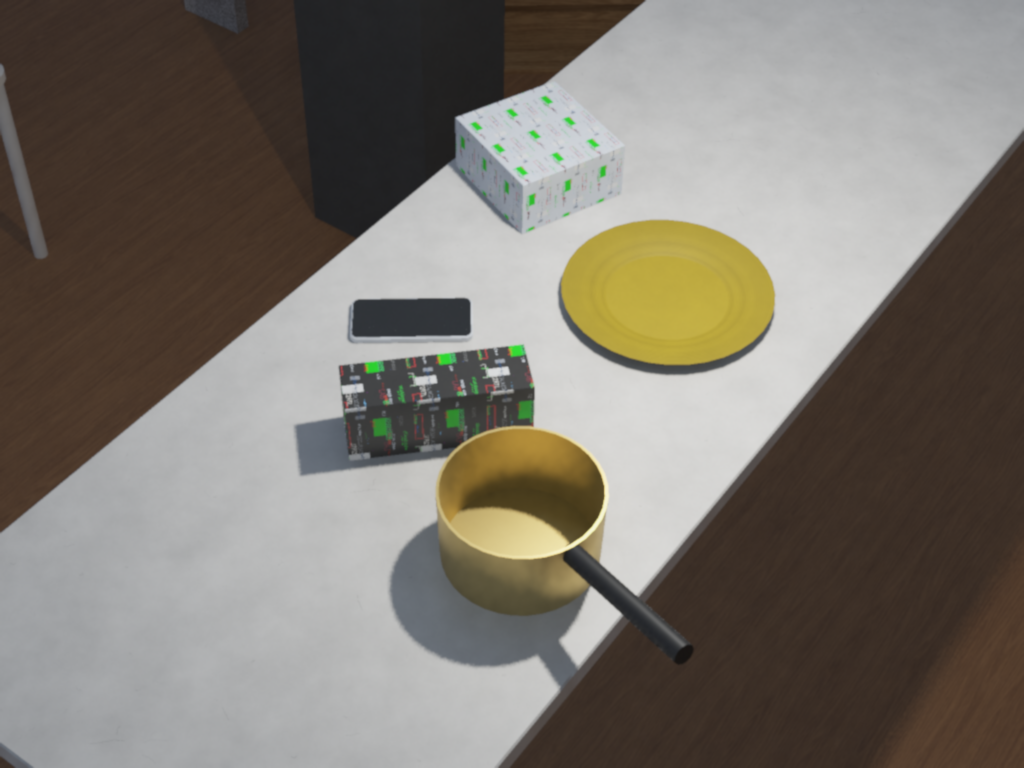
The camera sees the plate at <668, 292> at a depth of 6 feet.
The spot at pixel <471, 539> and the phone at <411, 320> are 1 foot apart.
Ranking the spot at pixel <882, 322> and the phone at <411, 320> by depth, the farther comes out as the spot at pixel <882, 322>.
The distance from the camera to the pot at <533, 516> is 5 feet.
The spot at pixel <670, 259> and the spot at pixel <1, 36> differ in depth, and the closer of them is the spot at pixel <670, 259>.
